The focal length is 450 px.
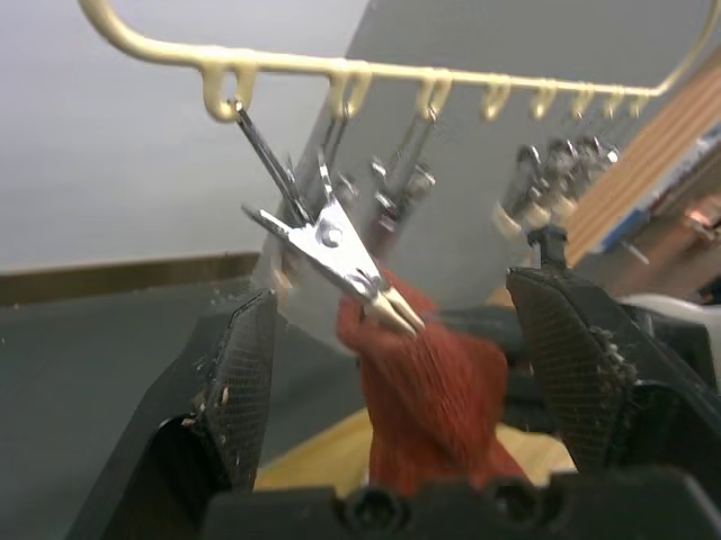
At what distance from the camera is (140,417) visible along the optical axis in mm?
64

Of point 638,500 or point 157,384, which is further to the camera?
point 157,384

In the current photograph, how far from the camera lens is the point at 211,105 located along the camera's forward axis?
131 millimetres

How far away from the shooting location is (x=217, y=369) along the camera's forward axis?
2.75 inches

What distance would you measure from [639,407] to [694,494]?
0.055 feet

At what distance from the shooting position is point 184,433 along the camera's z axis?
64mm

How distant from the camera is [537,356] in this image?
3.75 inches

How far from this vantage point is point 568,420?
8.0 centimetres

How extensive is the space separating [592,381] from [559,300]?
0.017 m

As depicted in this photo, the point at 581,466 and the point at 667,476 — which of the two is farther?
the point at 581,466

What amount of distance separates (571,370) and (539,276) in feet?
0.081

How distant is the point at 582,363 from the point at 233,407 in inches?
2.34

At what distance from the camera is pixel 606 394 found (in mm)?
68

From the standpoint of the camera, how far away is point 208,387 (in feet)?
0.219

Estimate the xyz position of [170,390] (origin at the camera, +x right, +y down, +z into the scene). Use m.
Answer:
(-0.030, 0.020, 0.067)

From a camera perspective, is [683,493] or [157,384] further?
[157,384]

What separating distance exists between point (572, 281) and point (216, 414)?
0.070 meters

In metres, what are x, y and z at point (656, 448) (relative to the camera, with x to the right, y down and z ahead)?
(0.045, 0.028, 0.066)

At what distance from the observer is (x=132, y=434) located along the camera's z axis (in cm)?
6.2

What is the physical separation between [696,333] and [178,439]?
0.478 ft

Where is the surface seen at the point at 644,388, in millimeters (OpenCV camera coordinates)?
(41, 18, 63)
